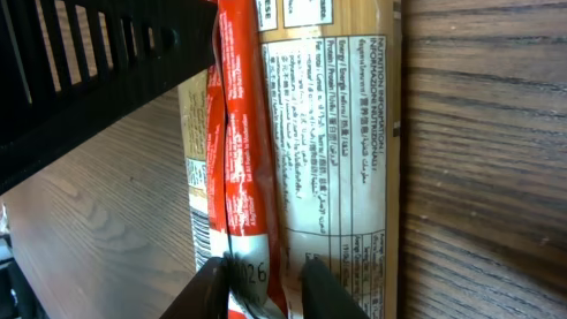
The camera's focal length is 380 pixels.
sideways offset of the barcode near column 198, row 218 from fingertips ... 2.6 cm to the left
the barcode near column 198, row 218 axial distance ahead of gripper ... 4.2 cm
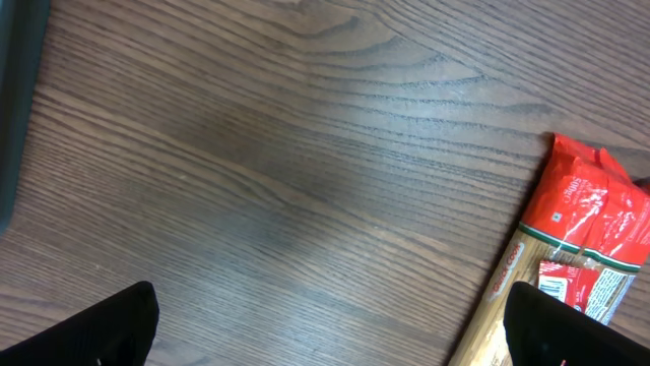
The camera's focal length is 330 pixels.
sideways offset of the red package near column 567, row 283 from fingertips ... 15.8 cm to the right
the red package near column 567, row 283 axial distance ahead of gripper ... 9.2 cm
